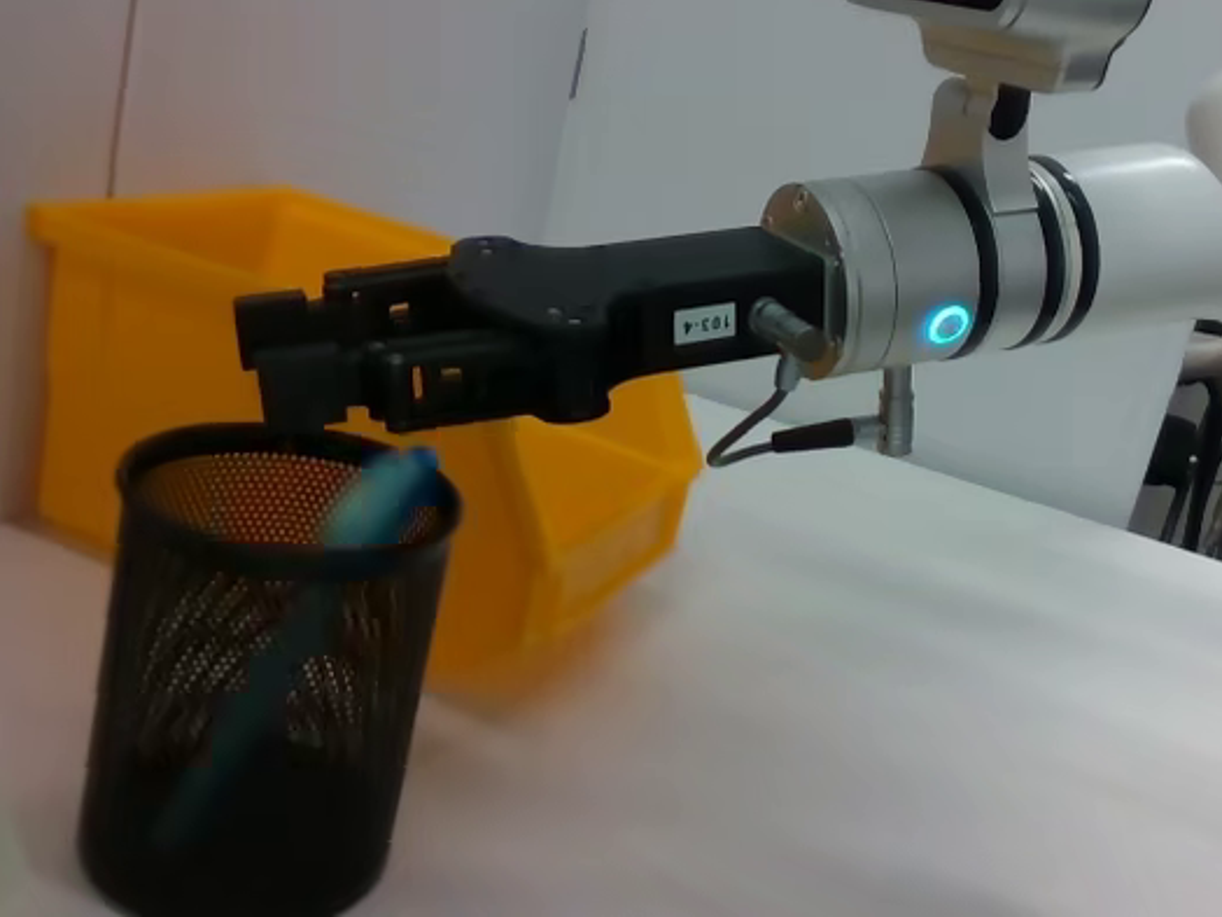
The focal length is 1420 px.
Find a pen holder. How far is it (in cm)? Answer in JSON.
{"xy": [229, 502], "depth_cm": 39.7}
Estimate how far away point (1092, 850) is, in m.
0.479
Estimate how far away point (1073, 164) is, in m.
0.399
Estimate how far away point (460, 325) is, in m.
0.360
